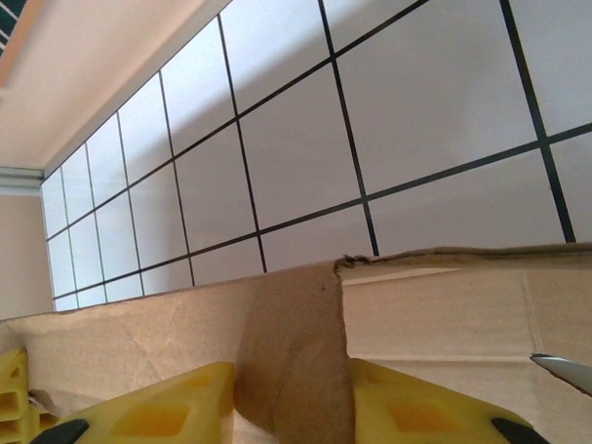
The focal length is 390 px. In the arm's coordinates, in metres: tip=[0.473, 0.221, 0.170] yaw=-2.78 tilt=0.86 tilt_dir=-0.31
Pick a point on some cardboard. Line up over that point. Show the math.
Cardboard: at (453, 317)
Where the gripper would land: (288, 380)
Offset right in the picture ≈ -0.014 m (measured in the arm's xy plane; from this camera angle, the point appears right of the landing spot)
Offset up in the picture ≈ -0.008 m (measured in the arm's xy plane; from this camera angle, the point appears above the landing spot)
Picture right, in the arm's axes = (cos(yaw), sin(yaw)) = (cos(-2.78), sin(-2.78)) = (-0.935, -0.354)
Picture up, in the arm's axes = (-sin(yaw), cos(yaw)) = (0.354, -0.935)
Move = offset right × picture right + offset up × picture up = -0.014 × (-0.935, -0.354) + (-0.008) × (0.354, -0.935) = (0.010, 0.012) m
Goal = tip + move = (0.473, 0.221) + (0.010, 0.012) = (0.483, 0.233) m
Distance to move = √(0.010² + 0.012²) = 0.016 m
Lined up before the move (within 0.02 m)? 0.016 < 0.02, so yes
